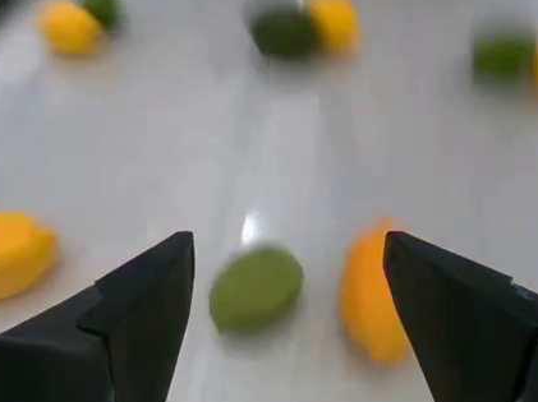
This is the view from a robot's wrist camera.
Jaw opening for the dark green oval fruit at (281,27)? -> 6.3 cm
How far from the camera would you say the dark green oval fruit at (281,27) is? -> 38.2 cm
